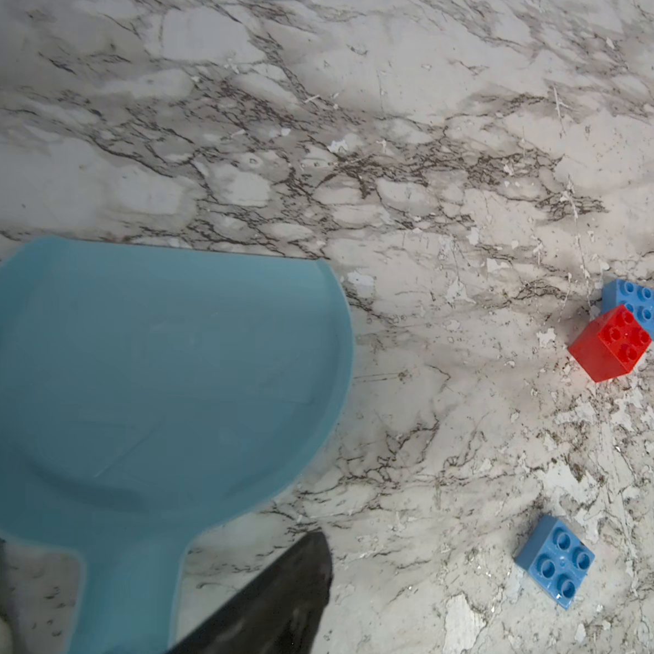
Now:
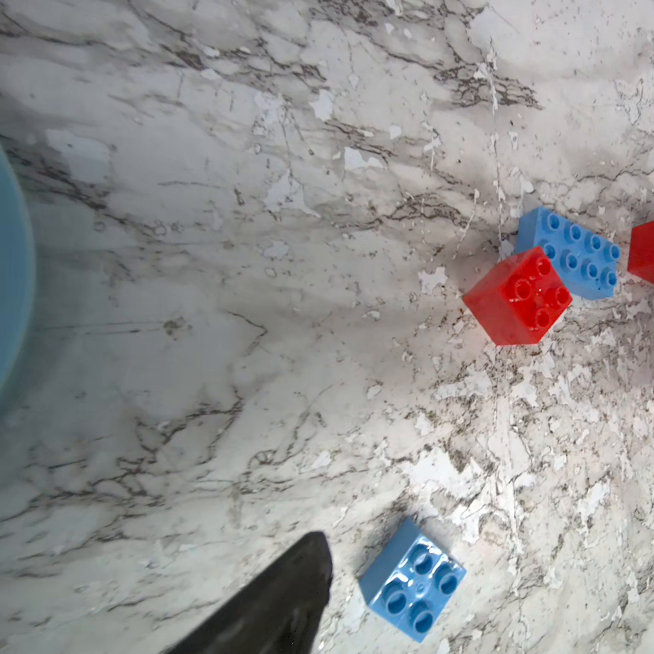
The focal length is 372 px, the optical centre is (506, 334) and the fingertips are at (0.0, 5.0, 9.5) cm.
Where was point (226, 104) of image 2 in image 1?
[424, 245]
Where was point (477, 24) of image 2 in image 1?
[558, 168]
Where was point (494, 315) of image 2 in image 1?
[592, 359]
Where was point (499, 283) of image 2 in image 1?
[593, 335]
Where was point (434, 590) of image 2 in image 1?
[573, 566]
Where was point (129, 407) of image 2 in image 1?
[382, 425]
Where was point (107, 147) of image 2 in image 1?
[372, 277]
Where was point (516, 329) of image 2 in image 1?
[612, 364]
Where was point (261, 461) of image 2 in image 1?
[450, 463]
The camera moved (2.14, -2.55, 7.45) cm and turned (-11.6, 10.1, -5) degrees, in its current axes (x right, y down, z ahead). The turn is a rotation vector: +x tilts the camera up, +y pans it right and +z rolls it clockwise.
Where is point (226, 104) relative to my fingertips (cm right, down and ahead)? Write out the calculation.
In image 1: (424, 245)
Lens distortion: small
Without the rotation = (424, 245) rotated by (11.6, -10.1, 5) degrees = (355, 141)
Disparity in x = 355 − 226 = 129 px
Pixels from centre = 355 − 506 = -151 px
Depth = (focal length × move right − pixels from centre × move ahead) ÷ disparity = (372 × 2.14 − (-151) × 7.45) ÷ 129 = (796.08 − (-1124.95)) ÷ 129 = 1921.03 ÷ 129 = 14.9 cm
Right of the camera ≈ -11.3 cm
Down from the camera ≈ -8.7 cm
Offset = (right, down, depth) − fingertips = (-11.3, -8.7, 14.9) − (0.0, 5.0, 9.5) = (-11.3, -13.7, 5.4) cm
Between the fingers? no
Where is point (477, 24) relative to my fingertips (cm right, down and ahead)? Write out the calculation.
In image 1: (558, 168)
Lens distortion: small
Without the rotation = (558, 168) rotated by (11.6, -10.1, 5) degrees = (514, 73)
Disparity in y = 73 − 24 = 49 px
Pixels from centre = 73 − 334 = -261 px
Depth = (focal length × move down − pixels from centre × move ahead) ÷ disparity = (372 × (-2.55) − (-261) × 7.45) ÷ 49 = (-948.6 − (-1944.45)) ÷ 49 = 995.85 ÷ 49 = 20.3 cm
Right of the camera ≈ -1.6 cm
Down from the camera ≈ -15.9 cm
Offset = (right, down, depth) − fingertips = (-1.6, -15.9, 20.3) − (0.0, 5.0, 9.5) = (-1.6, -20.9, 10.8) cm
Between the fingers? no
